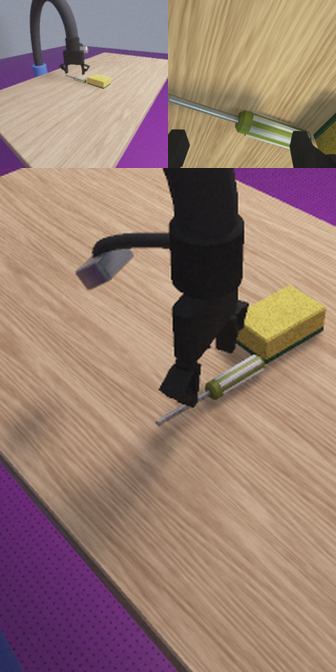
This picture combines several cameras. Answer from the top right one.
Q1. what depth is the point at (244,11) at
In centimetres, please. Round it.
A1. Depth: 11cm.

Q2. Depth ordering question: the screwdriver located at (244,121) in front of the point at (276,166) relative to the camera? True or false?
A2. true

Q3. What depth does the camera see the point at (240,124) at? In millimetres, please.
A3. 143mm or so.

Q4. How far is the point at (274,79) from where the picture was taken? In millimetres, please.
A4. The depth is 139mm.

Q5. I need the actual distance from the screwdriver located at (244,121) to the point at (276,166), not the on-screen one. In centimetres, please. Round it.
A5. Approximately 11cm.

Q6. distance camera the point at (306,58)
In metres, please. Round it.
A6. Depth: 0.13m.

